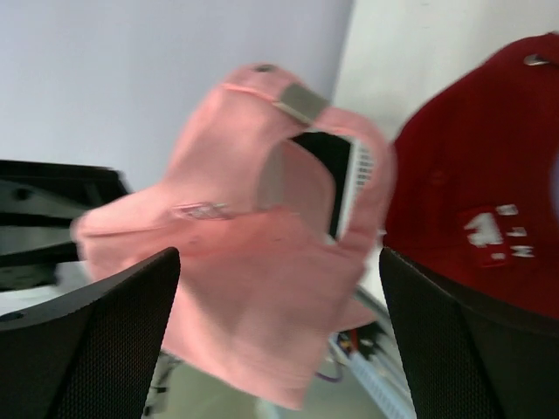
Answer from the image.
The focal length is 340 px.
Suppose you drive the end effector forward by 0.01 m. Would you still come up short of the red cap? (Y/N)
Y

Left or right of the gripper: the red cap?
right

